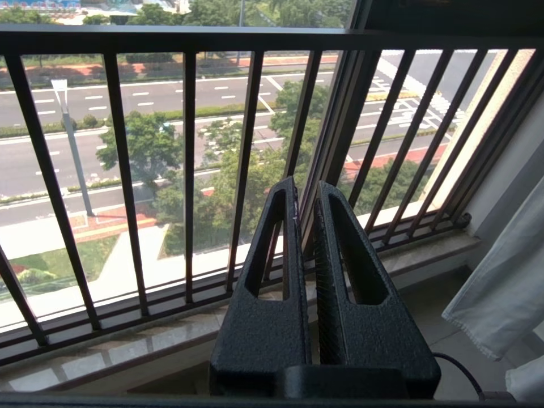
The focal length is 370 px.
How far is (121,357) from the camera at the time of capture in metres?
1.037

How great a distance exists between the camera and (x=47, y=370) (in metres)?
0.980

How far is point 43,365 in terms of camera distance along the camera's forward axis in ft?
3.243

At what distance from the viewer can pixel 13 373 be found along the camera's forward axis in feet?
3.145

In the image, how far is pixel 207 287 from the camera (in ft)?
3.852

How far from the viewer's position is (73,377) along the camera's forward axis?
97.7 cm

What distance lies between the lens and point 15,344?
95.8 cm

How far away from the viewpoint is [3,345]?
3.096 feet

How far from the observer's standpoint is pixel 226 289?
1171mm
